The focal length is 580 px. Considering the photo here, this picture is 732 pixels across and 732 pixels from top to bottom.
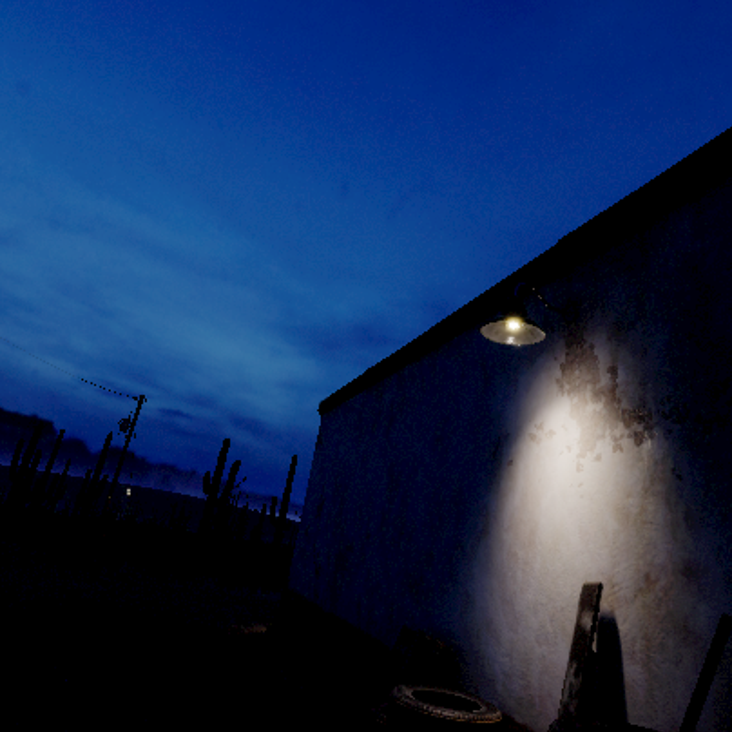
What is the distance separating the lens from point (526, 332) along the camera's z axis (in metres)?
4.27

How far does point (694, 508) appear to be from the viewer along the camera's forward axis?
298 centimetres

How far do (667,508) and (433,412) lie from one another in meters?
3.48

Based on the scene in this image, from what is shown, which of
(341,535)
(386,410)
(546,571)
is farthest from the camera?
(341,535)

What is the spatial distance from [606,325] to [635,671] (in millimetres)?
2072

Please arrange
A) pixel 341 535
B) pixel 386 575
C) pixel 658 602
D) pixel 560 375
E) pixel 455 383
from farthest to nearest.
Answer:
pixel 341 535
pixel 386 575
pixel 455 383
pixel 560 375
pixel 658 602

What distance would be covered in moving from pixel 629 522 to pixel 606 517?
0.20 meters

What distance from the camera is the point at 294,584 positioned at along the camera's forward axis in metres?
10.5

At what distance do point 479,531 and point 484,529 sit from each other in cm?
9

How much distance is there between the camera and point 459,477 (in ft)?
18.2

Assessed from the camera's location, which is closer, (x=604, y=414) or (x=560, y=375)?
(x=604, y=414)

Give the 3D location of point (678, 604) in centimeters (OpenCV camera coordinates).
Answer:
(159, 119, 297)

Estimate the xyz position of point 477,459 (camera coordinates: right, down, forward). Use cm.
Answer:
(103, 83, 530)

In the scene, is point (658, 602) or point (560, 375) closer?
point (658, 602)

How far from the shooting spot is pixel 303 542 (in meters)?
10.7

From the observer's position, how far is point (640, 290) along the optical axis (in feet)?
12.1

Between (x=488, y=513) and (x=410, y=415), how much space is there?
2386 millimetres

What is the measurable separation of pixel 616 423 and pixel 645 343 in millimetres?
538

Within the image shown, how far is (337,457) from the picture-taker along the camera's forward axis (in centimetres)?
991

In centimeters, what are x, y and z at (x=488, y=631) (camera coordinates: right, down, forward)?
(94, 198, 453)

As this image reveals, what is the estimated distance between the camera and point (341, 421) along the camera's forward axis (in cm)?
1028

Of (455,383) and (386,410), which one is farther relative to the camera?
(386,410)

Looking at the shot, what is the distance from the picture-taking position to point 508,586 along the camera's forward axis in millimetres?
4413
